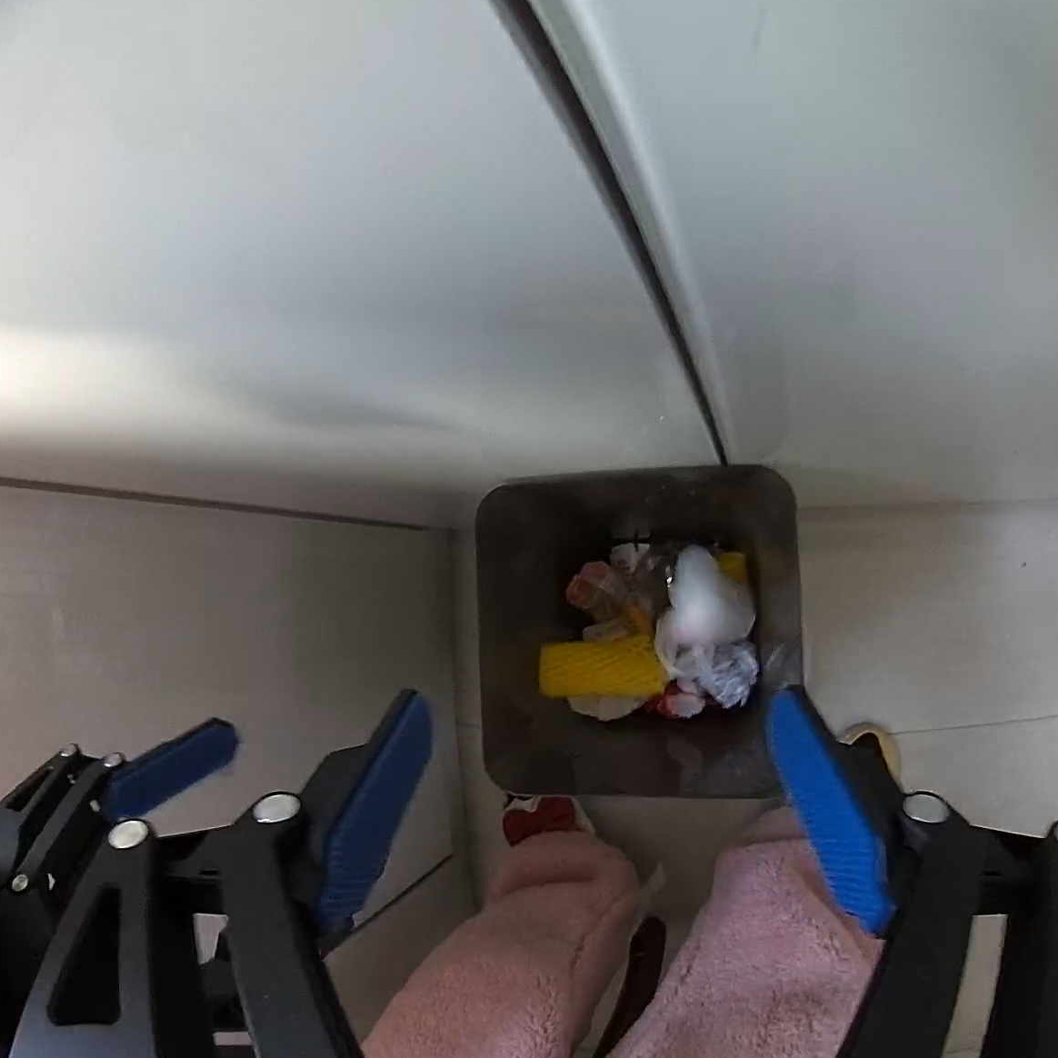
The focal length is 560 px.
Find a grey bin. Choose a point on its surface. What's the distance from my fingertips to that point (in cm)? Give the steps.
Where the fingertips would meet: at (600, 709), depth ~ 12.9 cm
Grey bin: at (539, 530), depth ~ 42.1 cm
Ahead = object depth - fingertip depth = 42.1 - 12.9 = 29.2 cm
Right of the fingertips ~ -4.3 cm
Down from the fingertips ~ -5.5 cm
Distance = sqrt(ahead**2 + right**2 + down**2) = sqrt(29.2**2 + (-4.3)**2 + (-5.5)**2) = 30.0 cm
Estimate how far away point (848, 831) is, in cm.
7.5
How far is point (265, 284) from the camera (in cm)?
9.7
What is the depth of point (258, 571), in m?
0.406
